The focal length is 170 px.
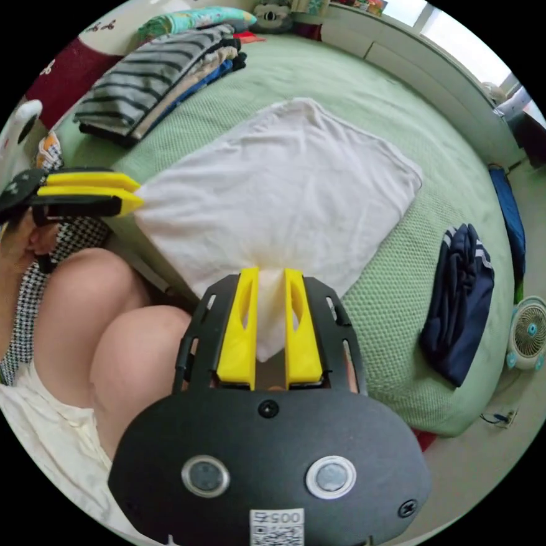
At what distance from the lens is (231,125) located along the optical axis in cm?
22.4

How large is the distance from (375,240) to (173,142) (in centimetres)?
33.8

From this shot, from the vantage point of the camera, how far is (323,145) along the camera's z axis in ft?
0.704

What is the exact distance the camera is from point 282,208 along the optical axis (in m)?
0.189

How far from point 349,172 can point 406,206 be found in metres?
0.104

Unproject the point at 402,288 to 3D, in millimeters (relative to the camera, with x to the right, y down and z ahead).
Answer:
(169, 19, 191)

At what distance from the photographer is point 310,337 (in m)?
0.074

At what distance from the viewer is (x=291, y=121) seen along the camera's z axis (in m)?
0.225

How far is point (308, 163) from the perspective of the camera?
0.683 feet

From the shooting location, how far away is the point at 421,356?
181 millimetres

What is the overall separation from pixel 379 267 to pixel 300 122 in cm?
25.9

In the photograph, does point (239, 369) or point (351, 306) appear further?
point (351, 306)

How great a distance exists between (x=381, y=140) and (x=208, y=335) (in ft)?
1.336

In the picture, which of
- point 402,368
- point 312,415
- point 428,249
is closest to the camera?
point 312,415

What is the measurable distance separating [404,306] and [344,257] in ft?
0.364

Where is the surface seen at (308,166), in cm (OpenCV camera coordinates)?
(4.7, -14.3, 20.7)

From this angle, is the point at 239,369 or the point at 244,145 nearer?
the point at 239,369

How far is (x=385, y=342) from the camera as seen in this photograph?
180 mm

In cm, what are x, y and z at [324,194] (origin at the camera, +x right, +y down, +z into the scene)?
(6.4, -9.7, 19.8)

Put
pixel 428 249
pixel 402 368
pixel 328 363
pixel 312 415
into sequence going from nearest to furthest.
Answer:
pixel 312 415, pixel 328 363, pixel 402 368, pixel 428 249

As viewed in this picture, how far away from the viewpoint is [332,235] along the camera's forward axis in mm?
191

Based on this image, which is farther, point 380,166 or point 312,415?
point 380,166
